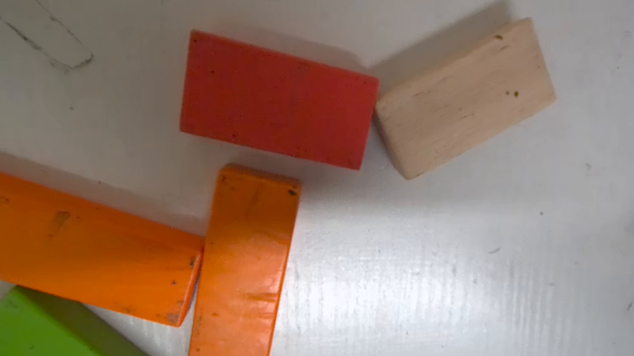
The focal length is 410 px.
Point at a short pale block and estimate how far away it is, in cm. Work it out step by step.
Location: (464, 99)
Edges: (385, 143), (543, 57)
Size in pixels = √((543 − 385)² + (143 − 57)²) = 180 px
Actual size ≈ 5.9 cm
Depth = focal length × actual size / size in pixels = 410 × 5.9 / 180 = 13.4 cm
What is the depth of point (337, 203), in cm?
15.4
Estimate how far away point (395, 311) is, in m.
0.167
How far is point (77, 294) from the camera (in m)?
0.140
